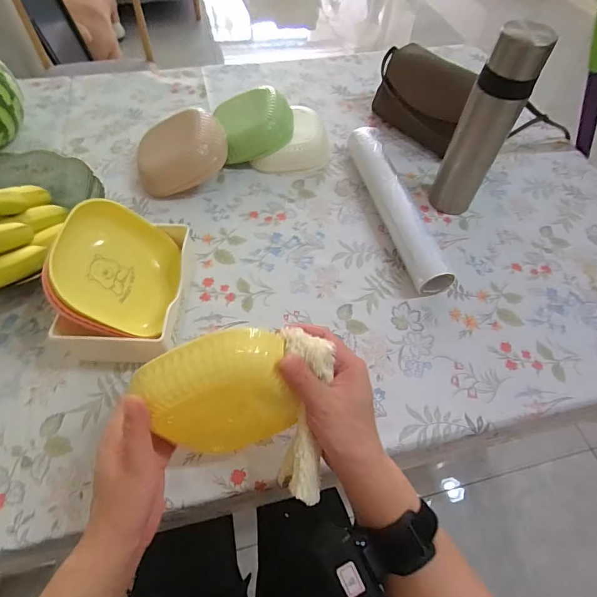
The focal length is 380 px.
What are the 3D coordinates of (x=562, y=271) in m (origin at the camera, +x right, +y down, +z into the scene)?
(0.377, -0.039, 0.547)

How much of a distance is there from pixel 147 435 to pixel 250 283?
0.260 metres

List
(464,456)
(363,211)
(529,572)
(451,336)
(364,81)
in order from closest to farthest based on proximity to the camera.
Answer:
1. (451,336)
2. (363,211)
3. (364,81)
4. (529,572)
5. (464,456)

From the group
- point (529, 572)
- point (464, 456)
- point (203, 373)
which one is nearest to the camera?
point (203, 373)

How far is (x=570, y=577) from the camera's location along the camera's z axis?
1.024 m

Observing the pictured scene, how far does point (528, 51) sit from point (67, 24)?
1.985m

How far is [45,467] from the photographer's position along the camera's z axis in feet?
1.237

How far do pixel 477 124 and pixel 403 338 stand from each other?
0.289m

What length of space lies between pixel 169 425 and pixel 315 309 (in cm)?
23.9

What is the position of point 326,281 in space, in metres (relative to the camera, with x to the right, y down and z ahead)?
(0.037, -0.022, 0.514)

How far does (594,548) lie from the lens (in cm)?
102.5

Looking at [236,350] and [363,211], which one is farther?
[363,211]

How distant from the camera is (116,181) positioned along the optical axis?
600 millimetres

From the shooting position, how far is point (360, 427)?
1.014ft

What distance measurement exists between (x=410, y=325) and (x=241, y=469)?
0.262 m

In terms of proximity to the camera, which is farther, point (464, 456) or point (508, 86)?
point (464, 456)

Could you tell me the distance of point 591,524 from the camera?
1.058 metres

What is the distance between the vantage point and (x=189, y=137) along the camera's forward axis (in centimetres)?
55.1

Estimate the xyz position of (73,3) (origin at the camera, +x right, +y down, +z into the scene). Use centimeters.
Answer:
(-110.7, -145.2, 188.8)

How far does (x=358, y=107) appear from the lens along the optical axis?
746 mm

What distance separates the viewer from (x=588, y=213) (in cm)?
61.6

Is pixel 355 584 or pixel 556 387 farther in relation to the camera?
pixel 556 387

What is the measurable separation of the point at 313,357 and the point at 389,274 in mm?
266
